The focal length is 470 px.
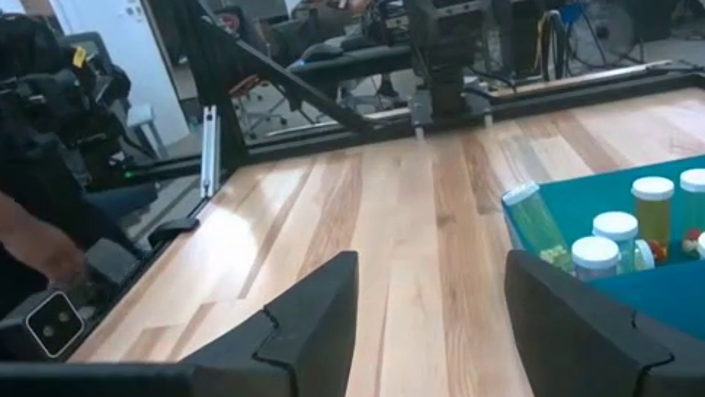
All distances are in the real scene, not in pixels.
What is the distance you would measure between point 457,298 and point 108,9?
4.209 m

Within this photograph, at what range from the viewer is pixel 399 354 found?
330 millimetres

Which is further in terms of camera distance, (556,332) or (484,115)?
(484,115)

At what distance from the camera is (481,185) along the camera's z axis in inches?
20.99

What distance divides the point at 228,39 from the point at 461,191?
44.2 cm

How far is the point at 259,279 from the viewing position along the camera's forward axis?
1.526 feet

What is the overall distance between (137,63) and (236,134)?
3.670m

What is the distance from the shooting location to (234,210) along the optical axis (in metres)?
0.639

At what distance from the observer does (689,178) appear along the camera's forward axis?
313 millimetres

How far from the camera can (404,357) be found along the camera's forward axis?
325 millimetres

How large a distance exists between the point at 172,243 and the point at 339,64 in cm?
74.3

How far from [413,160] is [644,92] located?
379mm

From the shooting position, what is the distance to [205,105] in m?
0.771

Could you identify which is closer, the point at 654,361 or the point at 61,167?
the point at 654,361

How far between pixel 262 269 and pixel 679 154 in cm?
46.1

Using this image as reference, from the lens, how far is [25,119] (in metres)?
0.680

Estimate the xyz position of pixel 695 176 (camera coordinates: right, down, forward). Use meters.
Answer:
(0.243, -0.015, 0.314)

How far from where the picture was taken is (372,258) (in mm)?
450

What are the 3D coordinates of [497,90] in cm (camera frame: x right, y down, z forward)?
(24.9, -18.3, 78.4)

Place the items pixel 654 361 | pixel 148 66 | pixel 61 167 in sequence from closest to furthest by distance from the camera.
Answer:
1. pixel 654 361
2. pixel 61 167
3. pixel 148 66

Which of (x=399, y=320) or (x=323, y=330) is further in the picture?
(x=399, y=320)

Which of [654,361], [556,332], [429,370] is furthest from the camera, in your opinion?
[429,370]

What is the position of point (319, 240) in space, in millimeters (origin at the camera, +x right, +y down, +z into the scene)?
(-34, 44, 506)
